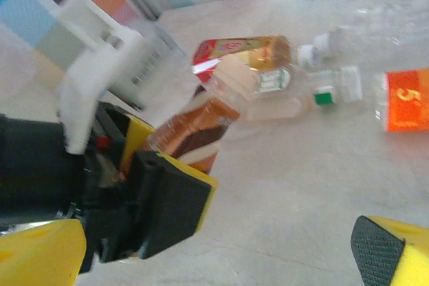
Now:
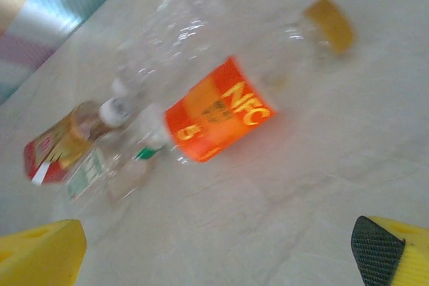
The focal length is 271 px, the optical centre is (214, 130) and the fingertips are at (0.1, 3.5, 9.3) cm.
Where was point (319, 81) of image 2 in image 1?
out of view
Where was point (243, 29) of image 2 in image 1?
out of view
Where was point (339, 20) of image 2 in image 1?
out of view
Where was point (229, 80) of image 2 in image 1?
out of view
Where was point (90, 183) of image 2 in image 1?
[261, 90]
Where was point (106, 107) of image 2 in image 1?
[307, 48]
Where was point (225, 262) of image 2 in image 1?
[341, 218]
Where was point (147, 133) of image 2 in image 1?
[347, 83]
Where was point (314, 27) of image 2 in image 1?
out of view
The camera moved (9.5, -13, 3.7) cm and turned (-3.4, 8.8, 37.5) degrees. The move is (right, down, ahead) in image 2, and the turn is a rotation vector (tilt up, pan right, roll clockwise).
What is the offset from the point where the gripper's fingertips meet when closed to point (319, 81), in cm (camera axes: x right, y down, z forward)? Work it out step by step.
Match in image 1: out of view, so can't triangulate
Depth ≈ 21.3 cm
Right of the camera ≈ 8.4 cm
Down from the camera ≈ -3.9 cm
From the fingertips = (right, down, depth) − fingertips = (8.4, -3.9, 21.3) − (0.1, 3.5, 9.3) = (8.3, -7.4, 12.0) cm
Is that point where the fingertips would close? no
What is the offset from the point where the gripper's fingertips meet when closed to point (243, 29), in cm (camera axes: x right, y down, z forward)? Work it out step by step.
Match in image 1: out of view, so can't triangulate
Depth ≈ 26.1 cm
Right of the camera = (x − centre x) × depth / focal length = (243 − 214) × 26.1 / 271 = 2.8 cm
Down from the camera = (y − centre y) × depth / focal length = (29 − 130) × 26.1 / 271 = -9.7 cm
From the fingertips = (right, down, depth) − fingertips = (2.8, -9.7, 26.1) − (0.1, 3.5, 9.3) = (2.7, -13.2, 16.8) cm
Is that point where the fingertips would close? no
